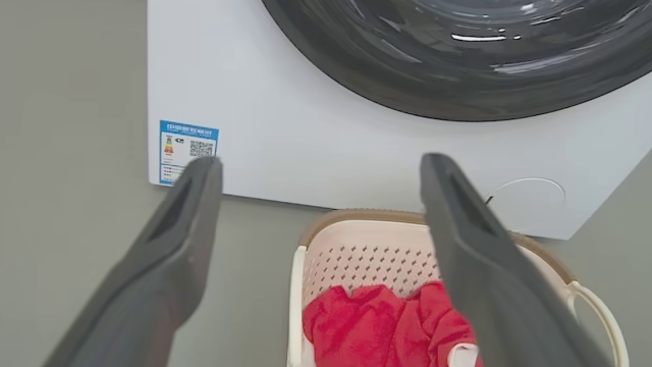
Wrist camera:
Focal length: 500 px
Q1. How far from point 350,202 is point 369,245 in cm?
A1. 13.5 centimeters

Q2. How far from point 255,4 is point 193,83 in cm?
A2. 13.4 centimeters

Q3. How far from point 598,239 is point 61,93 in cm?
A3. 92.1 centimeters

